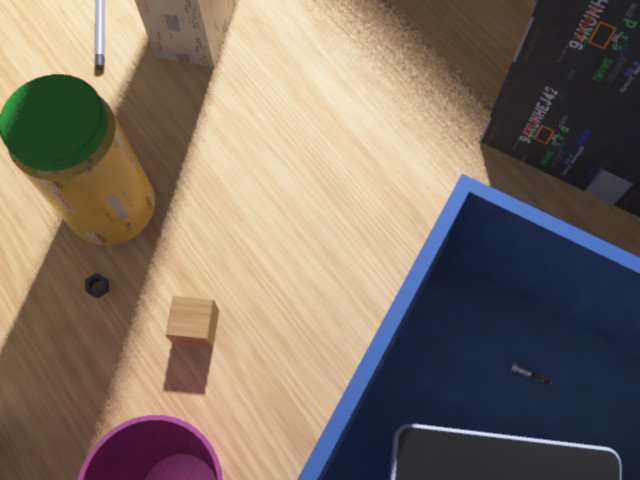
**Question:** In this picture, how far from the camera is the nut at x=93, y=280? Answer in centimetres. Reply in plain English.
**Answer:** That's 53.4 cm.

**Question:** Where along the depth axis is the block at x=192, y=322, counting from the camera? Answer in centimetres. Reply in plain English.
**Answer:** The camera is 49.5 cm from the block at x=192, y=322.

**Question:** If you measured straight from the point at x=238, y=475 to the nut at x=93, y=280 with a ruler, what would you get? Answer in centimetres. Reply in plain English.
**Answer:** Best guess: 18.7 cm.

**Question:** Is the bolt at x=529, y=373 or the jar at x=77, y=158 the nearer one? Reply in plain English.
**Answer:** Should be the jar.

**Question:** I'm wondering how far the point at x=1, y=291 is from the bolt at x=529, y=373. Answer in centimetres. Reply in plain English.
**Answer:** Straight line: 40.9 cm.

